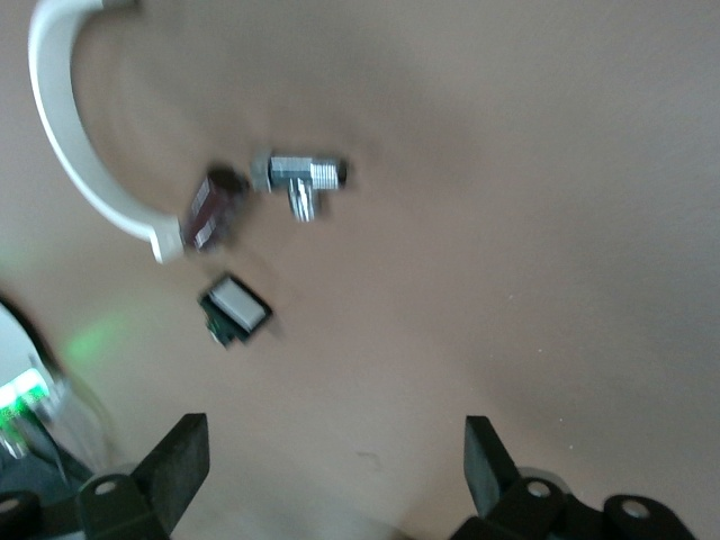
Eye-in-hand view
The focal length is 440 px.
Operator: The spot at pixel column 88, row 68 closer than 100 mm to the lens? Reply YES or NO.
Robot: NO
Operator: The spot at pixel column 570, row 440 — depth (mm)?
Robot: 303
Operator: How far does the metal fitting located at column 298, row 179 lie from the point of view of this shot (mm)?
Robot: 261
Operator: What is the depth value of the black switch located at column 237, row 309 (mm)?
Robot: 335
